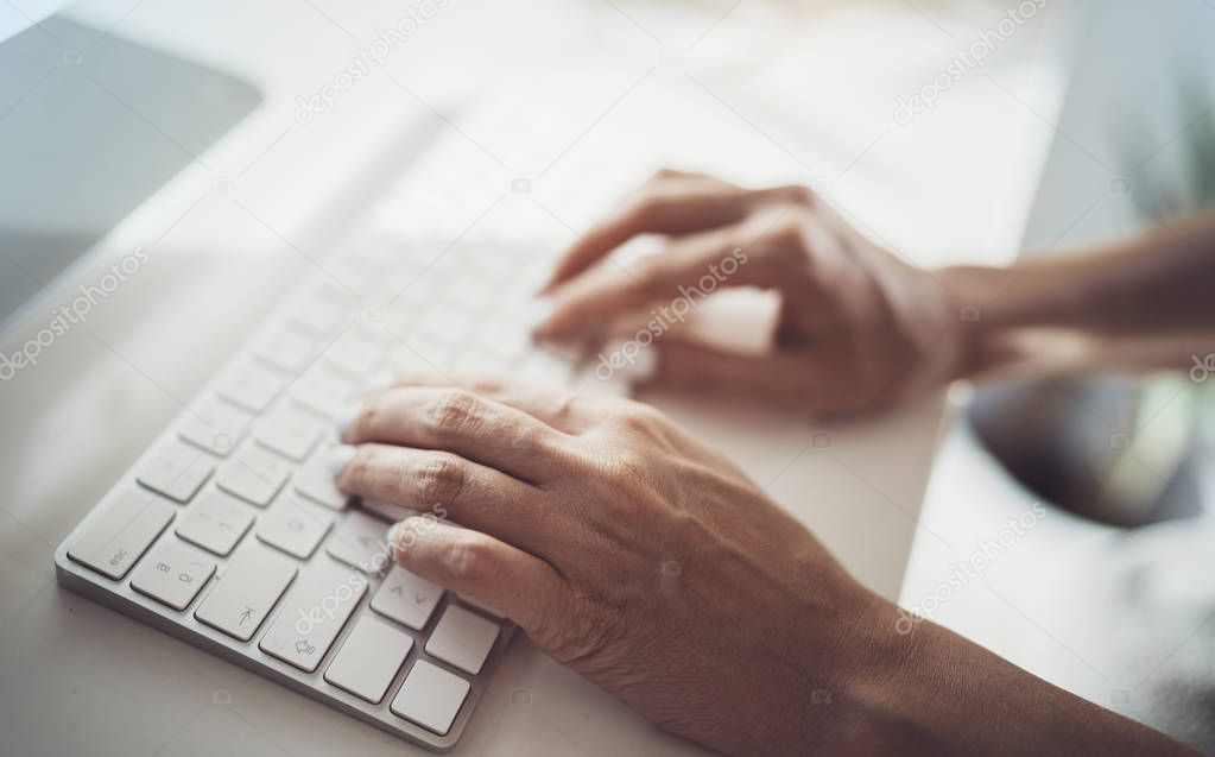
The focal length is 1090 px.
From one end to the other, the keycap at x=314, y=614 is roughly 1.0 inches.
